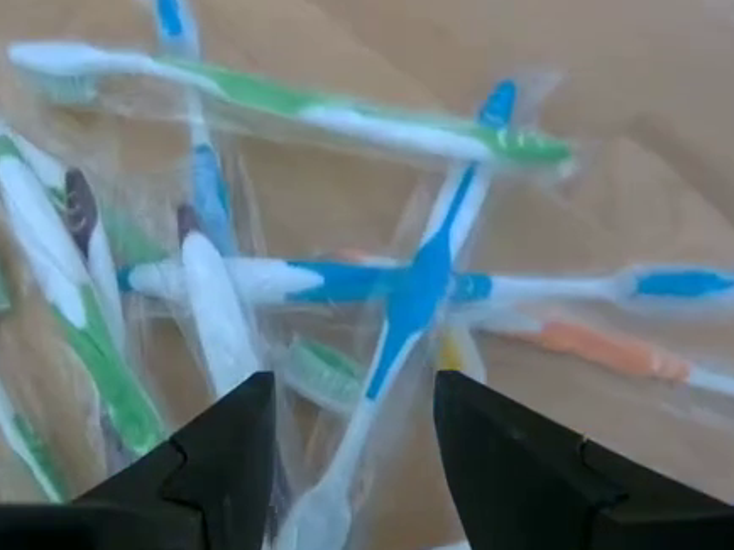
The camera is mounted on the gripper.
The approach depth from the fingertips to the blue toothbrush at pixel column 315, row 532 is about 2 cm.
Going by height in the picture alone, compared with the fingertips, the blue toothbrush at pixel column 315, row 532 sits lower.
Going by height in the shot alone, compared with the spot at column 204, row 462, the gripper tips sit higher.
